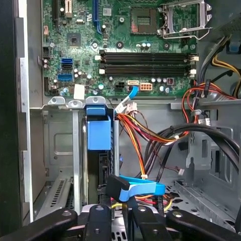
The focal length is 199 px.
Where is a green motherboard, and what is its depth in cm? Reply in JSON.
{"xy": [105, 45], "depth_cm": 31.2}
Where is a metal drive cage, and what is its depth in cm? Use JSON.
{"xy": [60, 145], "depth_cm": 33.3}
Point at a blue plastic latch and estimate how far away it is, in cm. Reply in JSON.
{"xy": [99, 128], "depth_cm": 17.9}
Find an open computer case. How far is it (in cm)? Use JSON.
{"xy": [34, 125], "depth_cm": 27.8}
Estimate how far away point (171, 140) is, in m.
0.279
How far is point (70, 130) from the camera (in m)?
0.333
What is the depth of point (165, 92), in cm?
31.8
